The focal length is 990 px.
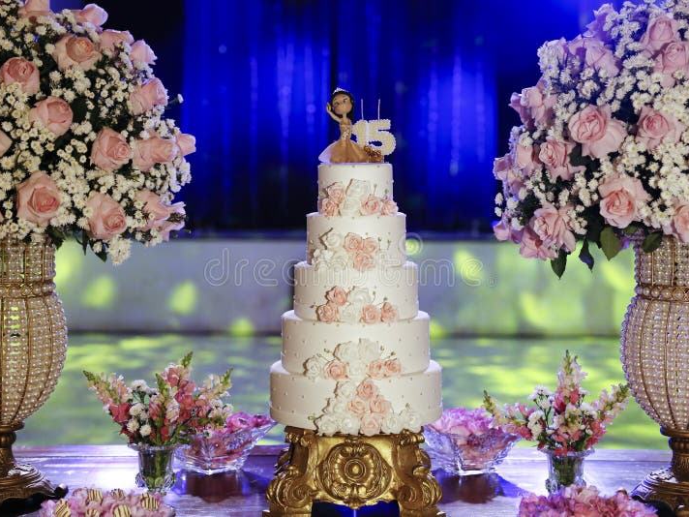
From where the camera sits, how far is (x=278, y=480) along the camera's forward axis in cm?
336

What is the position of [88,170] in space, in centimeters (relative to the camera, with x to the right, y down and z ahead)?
(-87, -30, 335)

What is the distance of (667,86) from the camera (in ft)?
10.2

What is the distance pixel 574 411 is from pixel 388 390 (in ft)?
2.27

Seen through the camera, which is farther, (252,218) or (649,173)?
(252,218)

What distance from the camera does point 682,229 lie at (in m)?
3.07

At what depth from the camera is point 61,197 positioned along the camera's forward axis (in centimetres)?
327

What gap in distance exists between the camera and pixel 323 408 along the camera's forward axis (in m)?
3.37

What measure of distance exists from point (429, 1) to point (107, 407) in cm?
703

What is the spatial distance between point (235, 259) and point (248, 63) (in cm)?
197

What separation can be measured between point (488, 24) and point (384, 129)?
654 centimetres

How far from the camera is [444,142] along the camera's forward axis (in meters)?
9.81

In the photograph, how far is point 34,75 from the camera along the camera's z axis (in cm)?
328

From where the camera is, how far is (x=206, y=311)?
31.3 feet

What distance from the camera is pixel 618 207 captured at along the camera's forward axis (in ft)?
10.2

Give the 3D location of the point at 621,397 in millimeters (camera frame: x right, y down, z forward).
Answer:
(1015, 508, 3617)

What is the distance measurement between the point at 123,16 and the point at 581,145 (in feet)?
24.6

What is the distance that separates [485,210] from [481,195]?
0.16 meters

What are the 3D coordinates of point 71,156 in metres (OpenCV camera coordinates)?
(-0.91, -0.34, 3.31)

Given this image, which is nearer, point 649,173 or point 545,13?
point 649,173
